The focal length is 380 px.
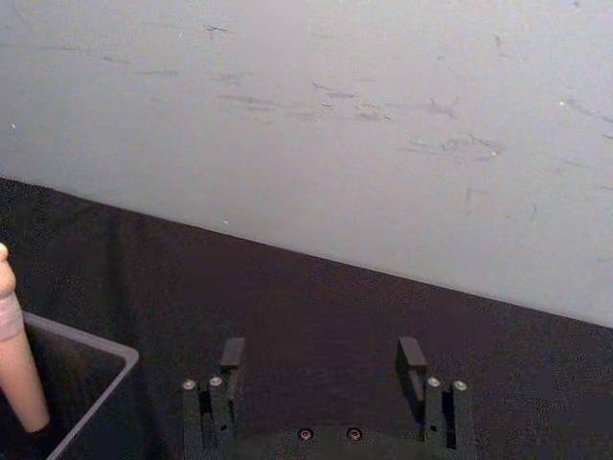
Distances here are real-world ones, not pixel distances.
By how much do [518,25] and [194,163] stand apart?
335 mm

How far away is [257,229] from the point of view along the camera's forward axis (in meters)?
0.45

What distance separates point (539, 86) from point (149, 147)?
0.40m

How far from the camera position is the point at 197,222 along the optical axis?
0.47 metres

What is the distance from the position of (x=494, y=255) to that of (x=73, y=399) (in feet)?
1.26

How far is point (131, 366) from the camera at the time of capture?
0.14 m

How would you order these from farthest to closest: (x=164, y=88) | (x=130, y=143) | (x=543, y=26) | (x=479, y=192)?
(x=130, y=143) → (x=164, y=88) → (x=479, y=192) → (x=543, y=26)

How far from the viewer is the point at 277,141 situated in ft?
1.29

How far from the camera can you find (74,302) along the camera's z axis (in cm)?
33.0

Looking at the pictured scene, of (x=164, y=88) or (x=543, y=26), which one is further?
(x=164, y=88)

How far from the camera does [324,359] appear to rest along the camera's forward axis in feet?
1.02

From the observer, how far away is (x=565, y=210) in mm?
355

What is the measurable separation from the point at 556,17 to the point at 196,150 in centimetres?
35.0

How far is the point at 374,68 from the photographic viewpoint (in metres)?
0.34

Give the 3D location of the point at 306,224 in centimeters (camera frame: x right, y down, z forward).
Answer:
(0.3, -0.6, 43.4)

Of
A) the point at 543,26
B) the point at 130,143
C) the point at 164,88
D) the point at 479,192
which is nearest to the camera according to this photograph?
the point at 543,26

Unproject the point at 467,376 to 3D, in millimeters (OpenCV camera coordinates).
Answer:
(138, 123, 315)

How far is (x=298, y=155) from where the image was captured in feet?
1.30

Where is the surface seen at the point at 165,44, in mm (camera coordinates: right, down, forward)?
(-139, -185, 374)

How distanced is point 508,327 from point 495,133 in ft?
0.62

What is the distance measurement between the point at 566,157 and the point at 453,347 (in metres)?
0.20

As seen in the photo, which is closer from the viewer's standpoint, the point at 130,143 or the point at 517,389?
the point at 517,389
